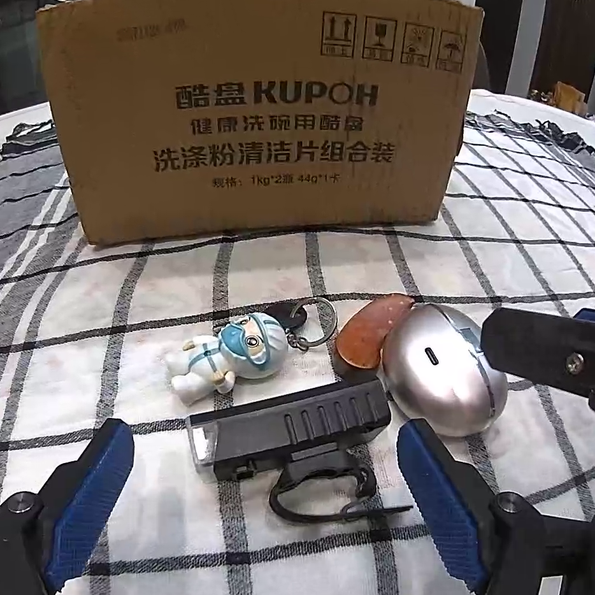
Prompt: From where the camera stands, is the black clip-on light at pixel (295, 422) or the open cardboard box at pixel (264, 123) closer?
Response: That would be the black clip-on light.

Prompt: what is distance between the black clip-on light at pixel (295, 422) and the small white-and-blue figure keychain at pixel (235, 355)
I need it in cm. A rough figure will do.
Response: It comes to 4 centimetres.

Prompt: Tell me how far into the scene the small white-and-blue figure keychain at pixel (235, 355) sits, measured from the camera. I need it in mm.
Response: I'd estimate 151 millimetres.

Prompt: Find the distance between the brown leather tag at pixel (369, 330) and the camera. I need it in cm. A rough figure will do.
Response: It's roughly 17 centimetres from the lens.

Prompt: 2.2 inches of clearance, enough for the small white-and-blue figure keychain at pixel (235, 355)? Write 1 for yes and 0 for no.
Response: 1

